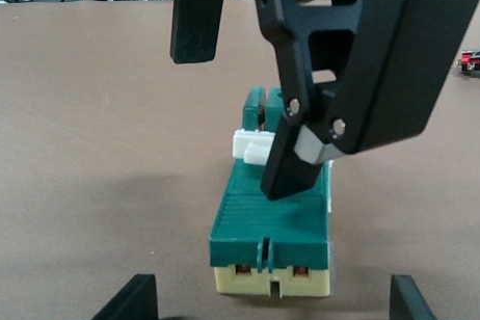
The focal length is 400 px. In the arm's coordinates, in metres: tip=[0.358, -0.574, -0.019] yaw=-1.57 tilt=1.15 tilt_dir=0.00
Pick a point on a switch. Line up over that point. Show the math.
Switch: at (275, 220)
Going straight down, the gripper lands at: (273, 299)
Offset right in the picture ~ 0.002 m
Offset up in the picture ~ 0.006 m
Picture right, in the arm's axes = (cos(yaw), sin(yaw)) = (cos(-1.57), sin(-1.57)) = (0.001, -1.000)
Picture up, in the arm's axes = (-sin(yaw), cos(yaw)) = (1.000, 0.001)
Move = offset right * picture right + offset up * picture up = 0.002 * (0.001, -1.000) + 0.006 * (1.000, 0.001) = (0.006, -0.002) m
Target = tip + move = (0.358, -0.574) + (0.006, -0.002) = (0.364, -0.576) m
Length of the move = sqrt(0.006**2 + (-0.002)**2) = 0.006 m
Lined up already (within 0.02 m)? 0.006 < 0.02, so yes
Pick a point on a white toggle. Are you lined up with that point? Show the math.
White toggle: at (251, 143)
Going straight down, the gripper lands at: (273, 299)
Offset right in the picture ~ -0.009 m
Offset up in the picture ~ 0.039 m
Picture right, in the arm's axes = (cos(yaw), sin(yaw)) = (cos(-1.57), sin(-1.57)) = (0.001, -1.000)
Picture up, in the arm's axes = (-sin(yaw), cos(yaw)) = (1.000, 0.001)
Move = offset right * picture right + offset up * picture up = -0.009 * (0.001, -1.000) + 0.039 * (1.000, 0.001) = (0.039, 0.009) m
Target = tip + move = (0.358, -0.574) + (0.039, 0.009) = (0.397, -0.565) m
Length of the move = sqrt(0.039**2 + 0.009**2) = 0.040 m
Lined up (within 0.02 m)? 0.040 >= 0.02, so no
